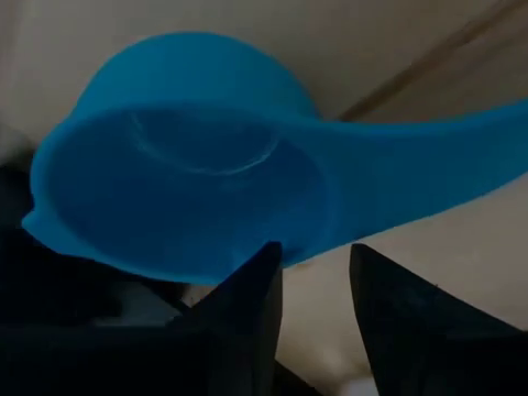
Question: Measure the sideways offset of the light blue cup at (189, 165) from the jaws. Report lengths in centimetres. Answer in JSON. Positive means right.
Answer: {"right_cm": -5}

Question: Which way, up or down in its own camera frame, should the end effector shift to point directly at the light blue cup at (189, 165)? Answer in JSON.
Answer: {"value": "up"}

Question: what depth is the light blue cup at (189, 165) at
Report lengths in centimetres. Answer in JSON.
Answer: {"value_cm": 13}

